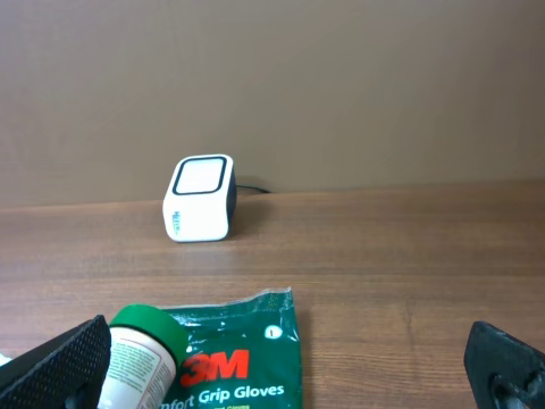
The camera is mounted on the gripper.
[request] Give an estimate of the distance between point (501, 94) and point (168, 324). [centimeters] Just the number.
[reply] 54.7
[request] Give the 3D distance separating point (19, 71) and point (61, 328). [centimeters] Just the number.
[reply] 44.3
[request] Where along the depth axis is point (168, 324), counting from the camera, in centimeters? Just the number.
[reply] 28.9
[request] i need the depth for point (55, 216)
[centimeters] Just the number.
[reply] 66.4
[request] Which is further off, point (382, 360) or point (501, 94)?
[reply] point (501, 94)
